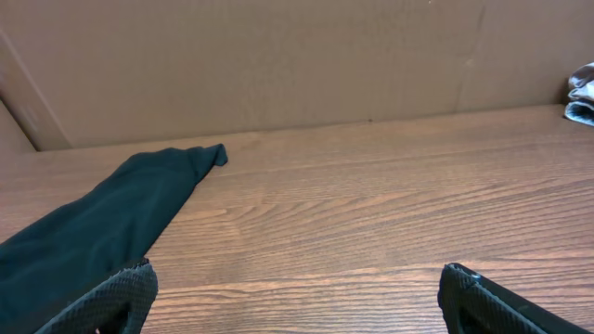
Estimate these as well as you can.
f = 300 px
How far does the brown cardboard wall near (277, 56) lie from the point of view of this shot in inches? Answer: 21.1
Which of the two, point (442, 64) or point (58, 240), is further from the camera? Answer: point (442, 64)
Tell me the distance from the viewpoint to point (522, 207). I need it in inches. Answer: 14.2
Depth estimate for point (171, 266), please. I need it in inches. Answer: 12.7
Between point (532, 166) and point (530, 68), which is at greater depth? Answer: point (530, 68)
